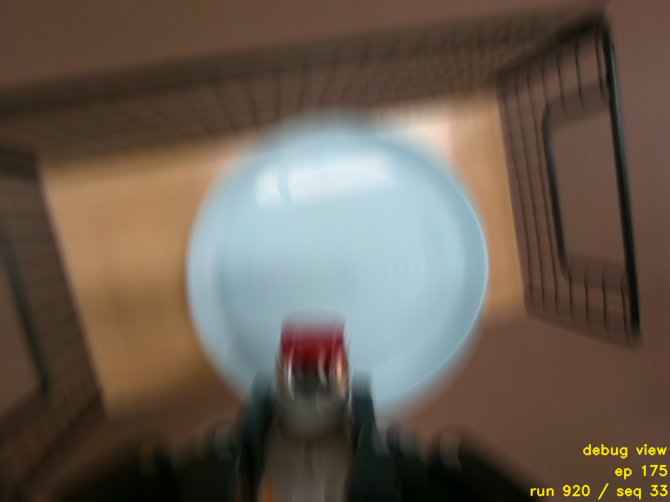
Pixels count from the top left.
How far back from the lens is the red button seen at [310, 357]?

Depth: 14.2 centimeters.

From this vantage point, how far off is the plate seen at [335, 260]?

About 25.7 centimeters.

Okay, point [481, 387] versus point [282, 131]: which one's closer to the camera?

Pretty sure it's point [282, 131].

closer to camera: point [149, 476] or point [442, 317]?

It looks like point [149, 476] is nearer.

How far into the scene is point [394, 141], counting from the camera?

Somewhere near 24.4 centimeters.

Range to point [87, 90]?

I'd estimate 15.2 centimeters.

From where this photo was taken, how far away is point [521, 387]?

Close to 51.3 centimeters.

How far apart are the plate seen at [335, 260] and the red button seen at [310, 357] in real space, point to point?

It comes to 11.9 centimeters.

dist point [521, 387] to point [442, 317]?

It's about 32.2 centimeters.

